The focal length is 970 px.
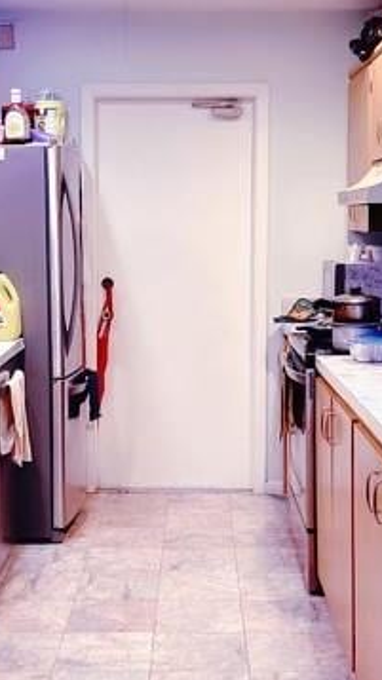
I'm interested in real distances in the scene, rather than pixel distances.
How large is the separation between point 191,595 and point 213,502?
1109 millimetres

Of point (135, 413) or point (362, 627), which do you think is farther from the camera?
point (135, 413)

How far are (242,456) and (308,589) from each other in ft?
4.26

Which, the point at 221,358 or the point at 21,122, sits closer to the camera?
the point at 21,122

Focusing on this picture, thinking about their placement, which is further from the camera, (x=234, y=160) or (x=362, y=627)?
(x=234, y=160)

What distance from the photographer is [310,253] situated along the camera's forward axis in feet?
14.9

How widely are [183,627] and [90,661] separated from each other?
0.37m

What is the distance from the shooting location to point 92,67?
4439 millimetres

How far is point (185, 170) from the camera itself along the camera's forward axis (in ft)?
15.0

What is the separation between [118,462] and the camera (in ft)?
15.5

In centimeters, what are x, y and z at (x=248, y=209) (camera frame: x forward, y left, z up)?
(459, -27, 62)

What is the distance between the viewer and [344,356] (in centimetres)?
340

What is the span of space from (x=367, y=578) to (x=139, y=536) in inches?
71.7

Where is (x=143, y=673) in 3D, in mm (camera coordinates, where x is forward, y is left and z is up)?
(2875, 139, -964)

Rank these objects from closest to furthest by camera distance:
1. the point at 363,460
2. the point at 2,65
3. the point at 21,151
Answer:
the point at 363,460 < the point at 21,151 < the point at 2,65

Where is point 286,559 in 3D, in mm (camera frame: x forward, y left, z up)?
(3840, -367, -848)

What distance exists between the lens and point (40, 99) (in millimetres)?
4184

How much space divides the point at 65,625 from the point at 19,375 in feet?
2.97

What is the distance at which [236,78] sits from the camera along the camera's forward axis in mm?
4465

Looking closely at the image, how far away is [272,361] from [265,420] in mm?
283

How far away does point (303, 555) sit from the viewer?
3.74 m

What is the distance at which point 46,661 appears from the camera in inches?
116

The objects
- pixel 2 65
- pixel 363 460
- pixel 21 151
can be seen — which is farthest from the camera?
pixel 2 65
